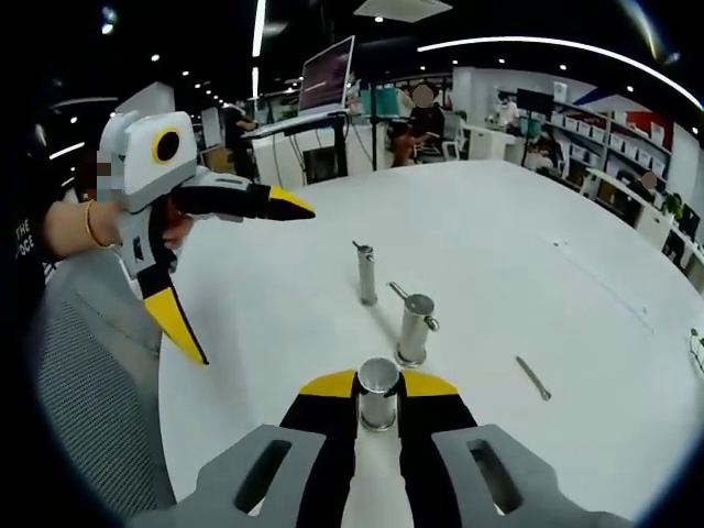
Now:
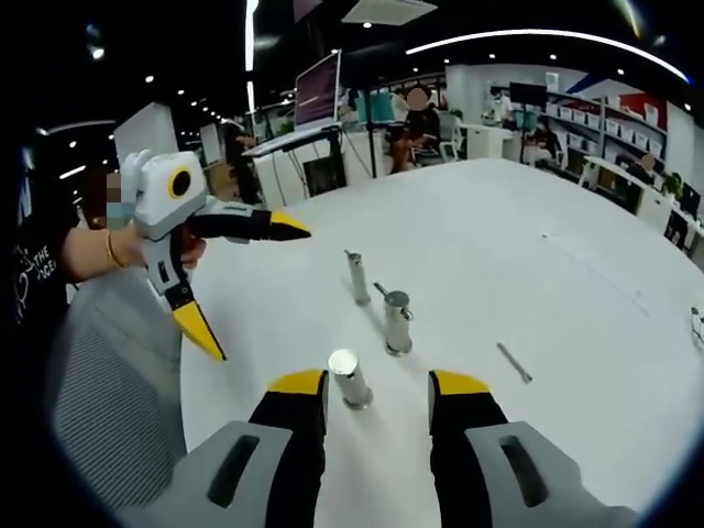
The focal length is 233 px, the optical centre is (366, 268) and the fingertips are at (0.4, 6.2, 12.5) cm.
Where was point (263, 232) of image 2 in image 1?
[260, 210]
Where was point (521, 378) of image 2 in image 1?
[540, 395]
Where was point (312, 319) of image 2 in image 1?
[312, 317]
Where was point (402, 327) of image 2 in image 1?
[420, 336]
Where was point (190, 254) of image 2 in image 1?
[174, 232]
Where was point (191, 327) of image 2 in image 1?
[165, 319]
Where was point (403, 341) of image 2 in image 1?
[417, 351]
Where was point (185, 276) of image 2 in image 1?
[172, 258]
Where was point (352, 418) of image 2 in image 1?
[370, 439]
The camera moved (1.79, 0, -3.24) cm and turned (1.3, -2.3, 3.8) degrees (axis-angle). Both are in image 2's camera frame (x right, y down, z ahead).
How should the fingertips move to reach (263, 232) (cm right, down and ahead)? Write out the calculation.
Match in image 1: (260, 210)
Lens distortion: small
Corrected for the turn = (260, 210) rotated by (-1.3, 2.3, -3.8) degrees = (268, 223)
Shift in y = 223 − 232 = -9 px, too small to triangulate
Depth by eye ≈ 22.7 cm
Right of the camera ≈ -10.9 cm
Down from the camera ≈ -3.8 cm
From the fingertips = (right, down, depth) − fingertips = (-10.9, -3.8, 22.7) − (0.4, 6.2, 12.5) = (-11.3, -10.0, 10.2) cm
Between the fingers? no
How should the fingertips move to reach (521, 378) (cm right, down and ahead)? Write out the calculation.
Match in image 1: (540, 395)
Lens distortion: too large to triangulate
Depth by eye ≈ 16.0 cm
Right of the camera ≈ 14.0 cm
Down from the camera ≈ 10.0 cm
From the fingertips = (right, down, depth) − fingertips = (14.0, 10.0, 16.0) − (0.4, 6.2, 12.5) = (13.6, 3.8, 3.5) cm
Between the fingers? no
